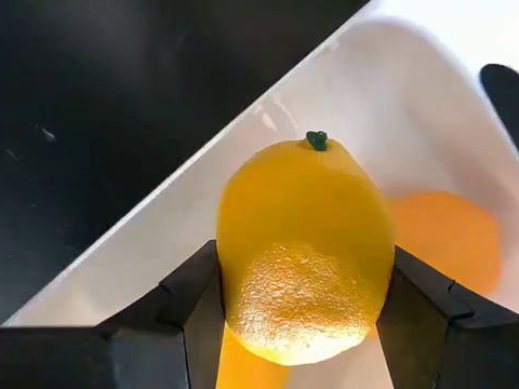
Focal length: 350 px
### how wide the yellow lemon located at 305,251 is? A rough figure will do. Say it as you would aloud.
Four centimetres

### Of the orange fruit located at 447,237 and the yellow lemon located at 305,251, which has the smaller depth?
The yellow lemon

